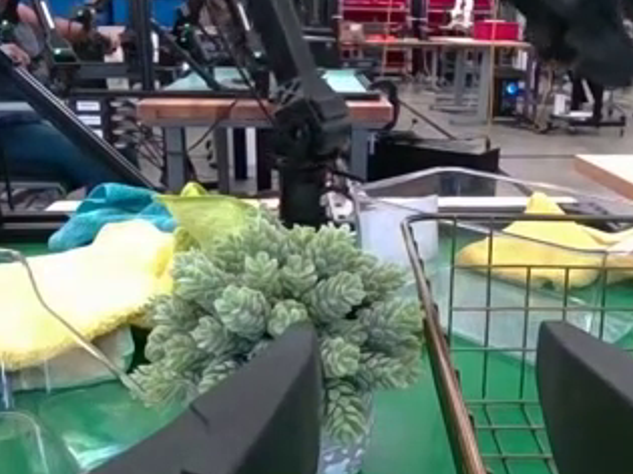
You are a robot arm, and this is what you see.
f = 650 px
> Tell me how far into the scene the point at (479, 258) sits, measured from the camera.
Around 0.506 metres.
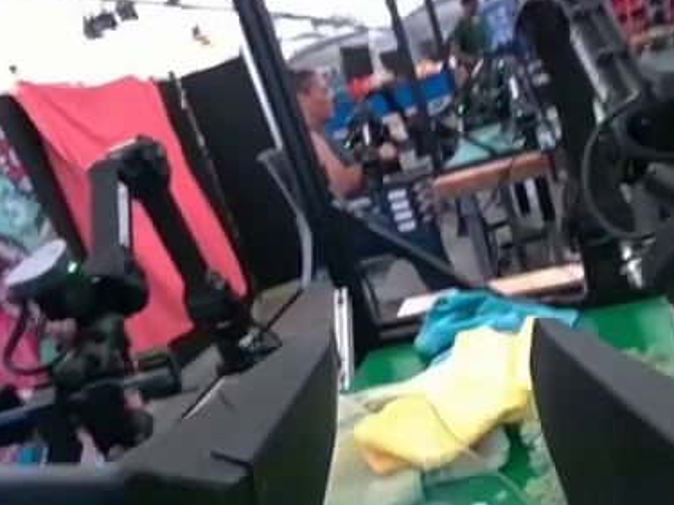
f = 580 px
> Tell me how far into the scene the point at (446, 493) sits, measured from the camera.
Around 0.515 metres.
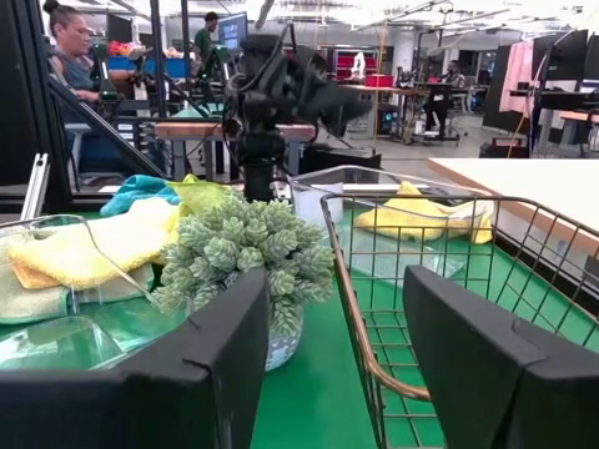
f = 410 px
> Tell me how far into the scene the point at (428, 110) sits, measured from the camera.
Around 5.016 metres.
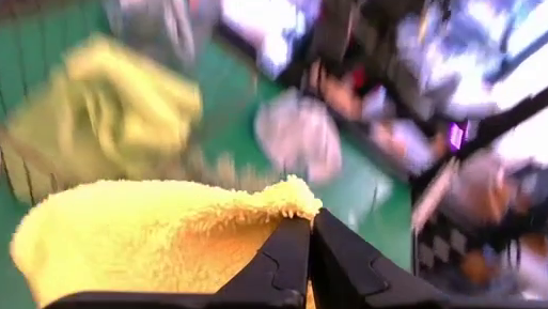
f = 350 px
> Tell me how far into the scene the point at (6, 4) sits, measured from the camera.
Around 0.466 metres.
